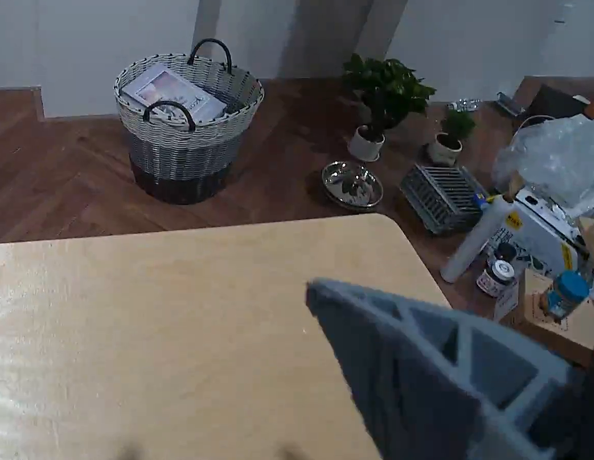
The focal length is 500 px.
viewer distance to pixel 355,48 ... 209.5 cm
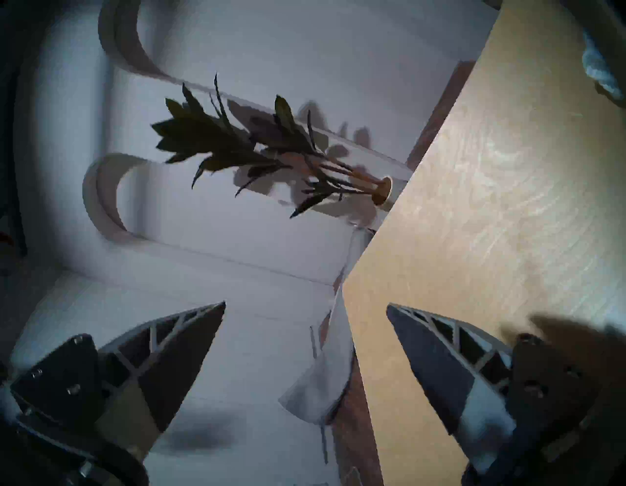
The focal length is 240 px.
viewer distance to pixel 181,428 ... 128.7 cm
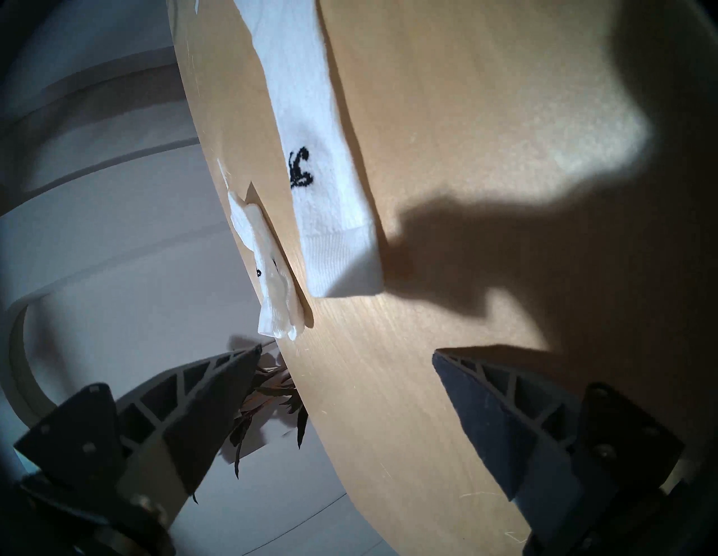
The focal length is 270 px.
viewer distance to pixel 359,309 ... 16.8 cm
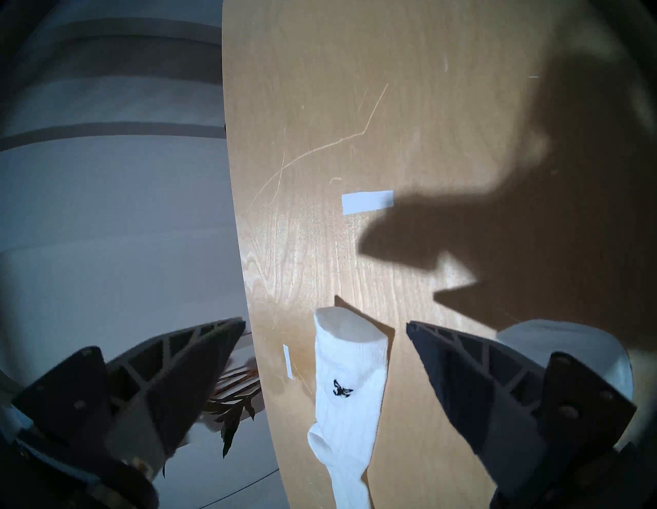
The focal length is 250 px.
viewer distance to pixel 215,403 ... 121.1 cm
